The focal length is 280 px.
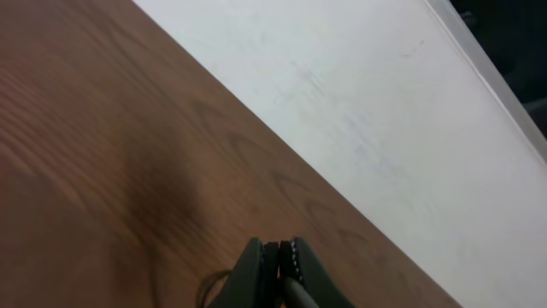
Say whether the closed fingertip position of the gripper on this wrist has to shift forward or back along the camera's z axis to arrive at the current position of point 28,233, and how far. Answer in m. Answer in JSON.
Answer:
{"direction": "forward", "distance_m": 0.169}

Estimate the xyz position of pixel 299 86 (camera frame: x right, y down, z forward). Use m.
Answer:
(0.045, -0.130, 0.530)

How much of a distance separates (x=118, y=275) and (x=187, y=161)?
179 mm

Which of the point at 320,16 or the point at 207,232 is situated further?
the point at 320,16

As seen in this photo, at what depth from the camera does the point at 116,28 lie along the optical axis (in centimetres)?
44.9

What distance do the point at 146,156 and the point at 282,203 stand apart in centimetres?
25.5

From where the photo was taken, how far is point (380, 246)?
698 millimetres

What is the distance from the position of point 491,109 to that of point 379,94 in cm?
18.6

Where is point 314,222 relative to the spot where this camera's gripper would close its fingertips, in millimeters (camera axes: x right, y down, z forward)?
(80, 104, 469)

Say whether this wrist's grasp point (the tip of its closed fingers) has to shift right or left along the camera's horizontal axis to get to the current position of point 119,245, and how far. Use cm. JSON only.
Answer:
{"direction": "left", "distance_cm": 17.6}

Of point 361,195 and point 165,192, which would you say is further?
point 361,195

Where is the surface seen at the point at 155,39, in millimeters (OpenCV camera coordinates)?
(-217, -209, 499)

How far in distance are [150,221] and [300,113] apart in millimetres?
341

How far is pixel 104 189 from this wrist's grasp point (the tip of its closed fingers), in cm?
30.8

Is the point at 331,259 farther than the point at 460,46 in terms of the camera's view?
Yes

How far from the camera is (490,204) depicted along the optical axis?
0.58 meters

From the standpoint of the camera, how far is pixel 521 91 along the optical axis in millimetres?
476

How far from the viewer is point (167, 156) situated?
405mm

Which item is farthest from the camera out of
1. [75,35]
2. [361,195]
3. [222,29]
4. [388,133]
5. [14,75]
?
[361,195]

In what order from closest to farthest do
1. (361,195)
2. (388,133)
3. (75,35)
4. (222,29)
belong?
(75,35)
(222,29)
(388,133)
(361,195)

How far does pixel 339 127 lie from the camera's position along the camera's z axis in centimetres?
55.8

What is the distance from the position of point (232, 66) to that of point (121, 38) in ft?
0.63

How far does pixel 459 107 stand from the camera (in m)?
0.48

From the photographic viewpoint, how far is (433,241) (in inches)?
26.71

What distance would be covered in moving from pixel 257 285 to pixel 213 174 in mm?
391

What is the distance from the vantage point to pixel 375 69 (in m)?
0.48

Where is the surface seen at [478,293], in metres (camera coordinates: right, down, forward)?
(0.552, 0.376, 0.749)
